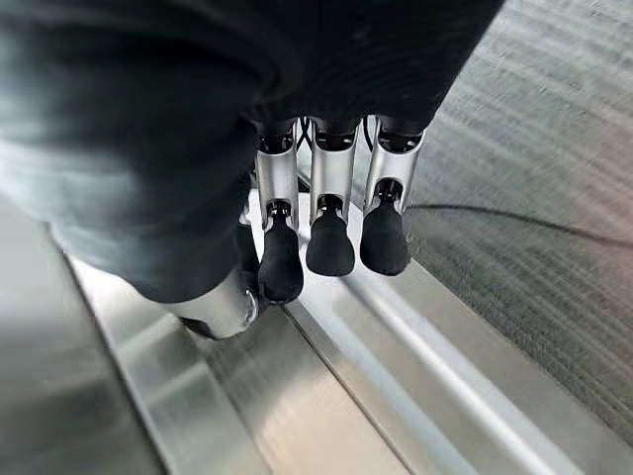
Do you think the spot at pixel (x=553, y=335) or the spot at pixel (x=204, y=238) is closer to the camera?
the spot at pixel (x=204, y=238)
Does the spot at pixel (x=191, y=289) lie farther from the camera than the spot at pixel (x=541, y=227)? (yes/no)
no
How far does the spot at pixel (x=530, y=98) lie from the point of view of this shot?
503 millimeters, roughly.
Depth estimate for the spot at pixel (x=505, y=87), please.
About 521 millimeters.
